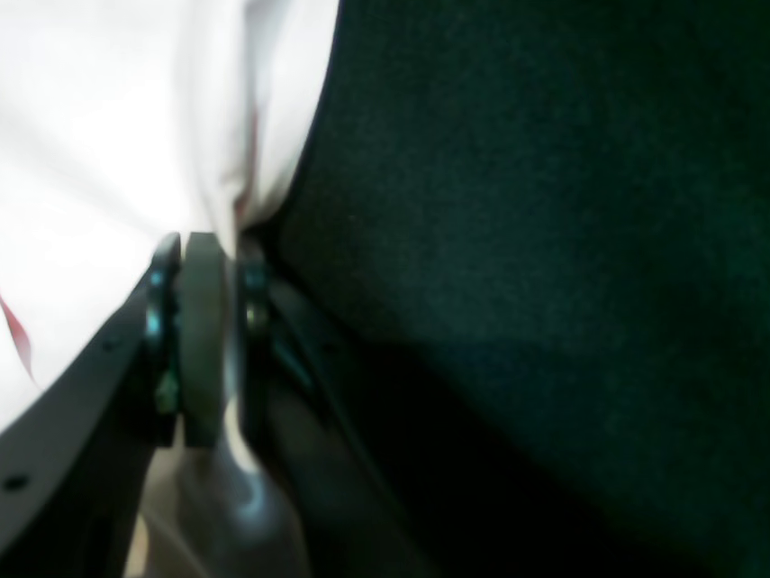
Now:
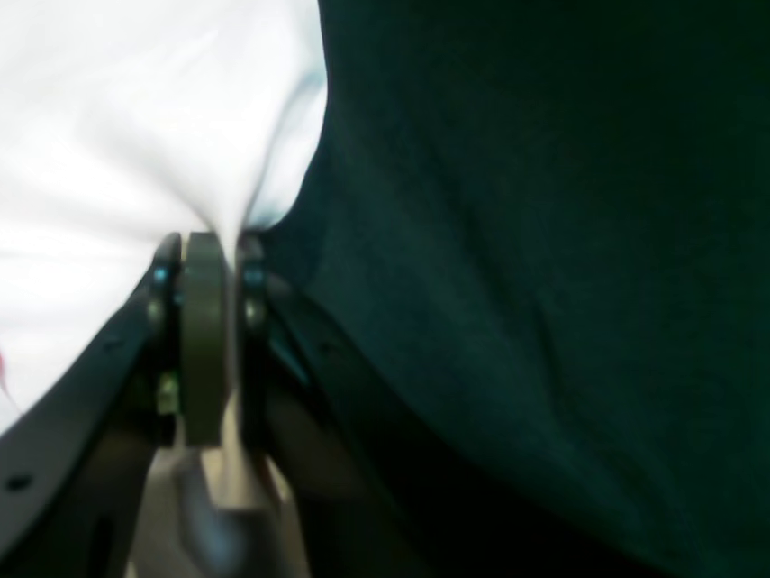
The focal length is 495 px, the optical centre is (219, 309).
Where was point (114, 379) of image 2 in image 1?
on the gripper
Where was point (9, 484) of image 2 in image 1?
on the gripper
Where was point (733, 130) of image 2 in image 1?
out of view
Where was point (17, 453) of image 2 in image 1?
on the gripper
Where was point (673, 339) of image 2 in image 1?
out of view
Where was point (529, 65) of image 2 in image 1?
out of view
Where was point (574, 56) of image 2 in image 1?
out of view
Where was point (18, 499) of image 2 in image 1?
on the gripper
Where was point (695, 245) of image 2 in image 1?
out of view
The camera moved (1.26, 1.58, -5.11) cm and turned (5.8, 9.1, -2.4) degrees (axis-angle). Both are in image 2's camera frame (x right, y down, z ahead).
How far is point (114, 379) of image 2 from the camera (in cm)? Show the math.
Match in image 1: it moves with the camera, so can't triangulate
Depth ~ 7.8 cm
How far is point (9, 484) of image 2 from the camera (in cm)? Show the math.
Match in image 1: it moves with the camera, so can't triangulate
Depth ~ 5.8 cm
